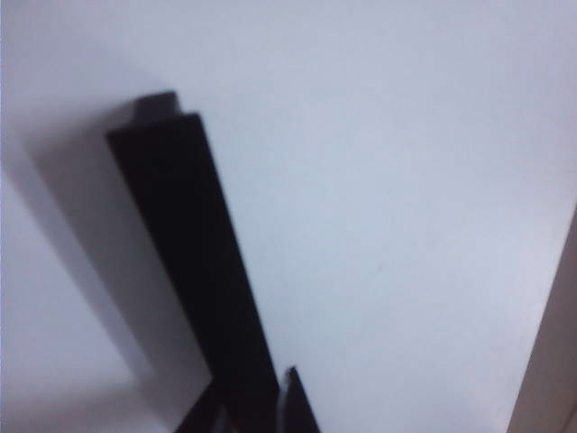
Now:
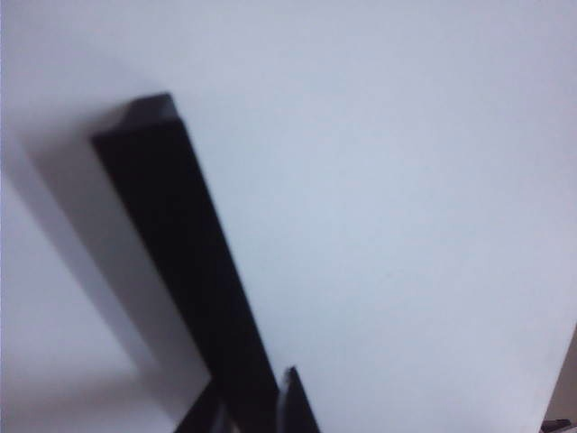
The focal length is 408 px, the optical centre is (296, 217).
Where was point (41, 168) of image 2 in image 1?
moved
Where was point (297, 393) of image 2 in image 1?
on the gripper
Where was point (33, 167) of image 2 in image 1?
moved
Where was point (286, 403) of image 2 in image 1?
on the gripper
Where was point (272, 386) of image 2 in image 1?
on the gripper
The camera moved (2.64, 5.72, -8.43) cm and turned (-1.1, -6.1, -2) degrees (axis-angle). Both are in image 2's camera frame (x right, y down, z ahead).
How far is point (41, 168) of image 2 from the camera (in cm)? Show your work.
Same point in image 1: it moved, so can't triangulate
Depth ≈ 8.4 cm
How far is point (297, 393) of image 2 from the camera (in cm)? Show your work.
Same point in image 1: it moves with the camera, so can't triangulate
Depth ≈ 8.6 cm
